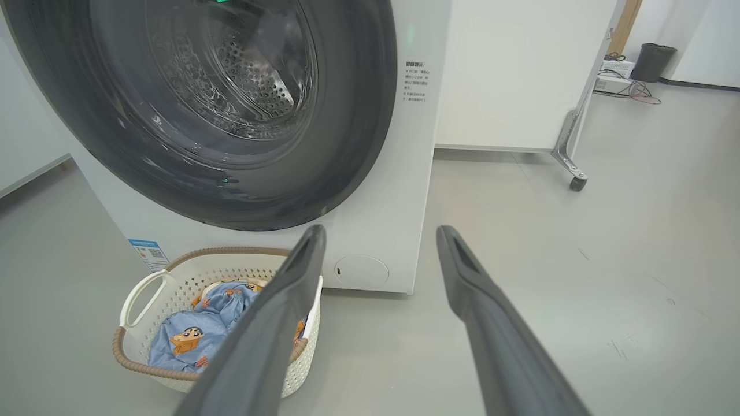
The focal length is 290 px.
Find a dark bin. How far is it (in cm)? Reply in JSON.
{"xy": [656, 54], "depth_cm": 230.4}
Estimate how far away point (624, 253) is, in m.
0.76
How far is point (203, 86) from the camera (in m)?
0.42
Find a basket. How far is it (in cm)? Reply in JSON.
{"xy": [206, 266], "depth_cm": 55.8}
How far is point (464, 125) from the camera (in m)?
1.05
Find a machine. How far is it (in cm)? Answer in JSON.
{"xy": [245, 107], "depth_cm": 43.2}
